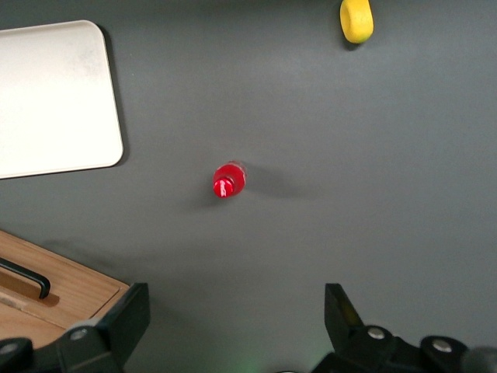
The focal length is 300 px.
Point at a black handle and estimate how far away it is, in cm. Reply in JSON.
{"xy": [33, 277], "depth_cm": 49.4}
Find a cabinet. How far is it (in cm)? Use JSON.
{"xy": [70, 291], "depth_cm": 54.5}
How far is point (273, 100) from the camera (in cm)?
57.0
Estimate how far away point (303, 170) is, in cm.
59.1
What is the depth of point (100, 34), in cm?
55.4
